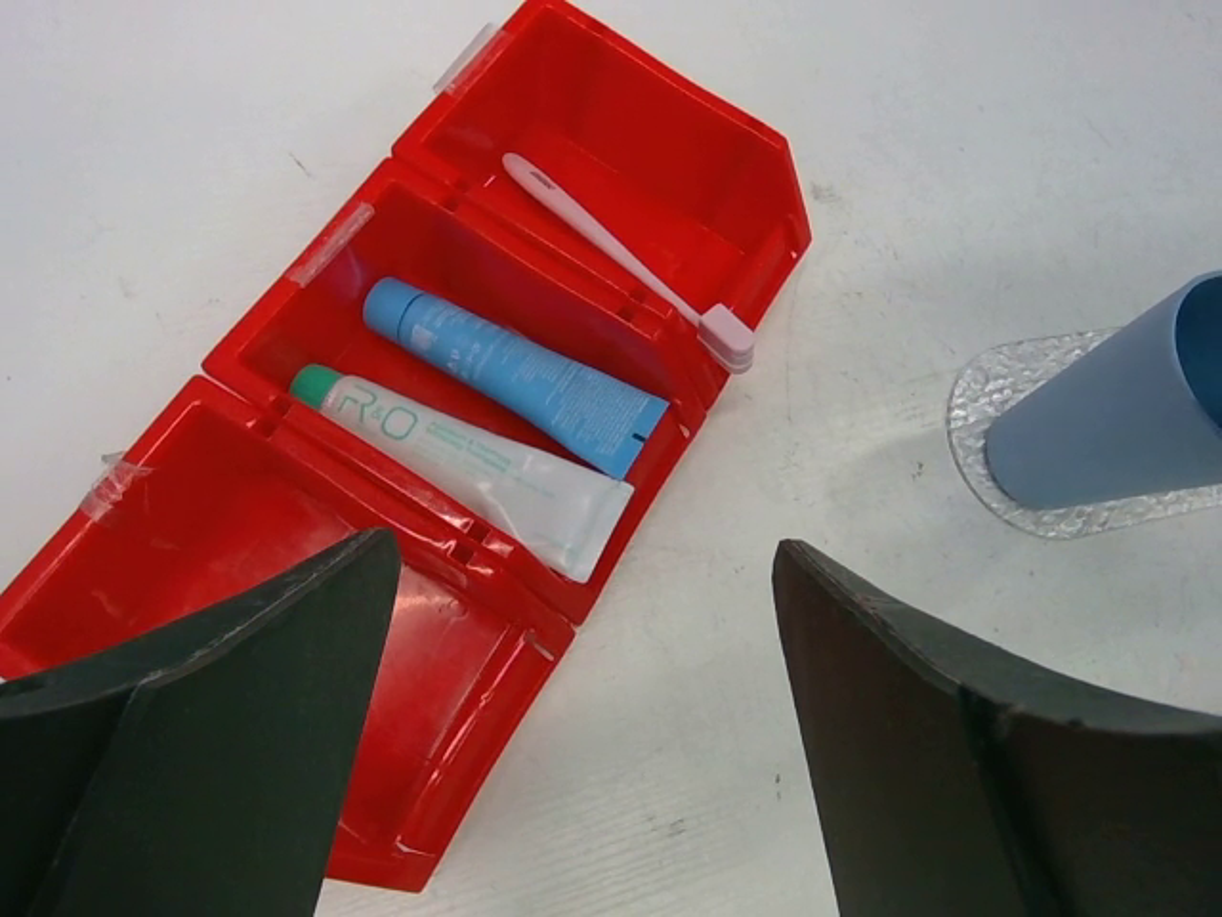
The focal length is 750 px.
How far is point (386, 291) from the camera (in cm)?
35.0
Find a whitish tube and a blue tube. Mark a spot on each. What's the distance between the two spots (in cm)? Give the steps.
Whitish tube: pixel (554, 505), depth ≈ 32.0 cm
Blue tube: pixel (592, 411), depth ≈ 33.9 cm
Gap in the image plane ≈ 4.4 cm
Depth gap = 33.9 - 32.0 = 1.9 cm
Total distance = sqrt(gap in the image plane^2 + depth gap^2) = sqrt(4.4^2 + 1.9^2) = 4.8 cm
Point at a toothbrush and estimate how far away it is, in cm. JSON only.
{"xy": [722, 333], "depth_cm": 33.3}
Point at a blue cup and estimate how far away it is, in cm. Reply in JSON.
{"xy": [1127, 425], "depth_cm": 31.0}
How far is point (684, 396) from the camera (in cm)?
34.3
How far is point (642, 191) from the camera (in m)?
0.420
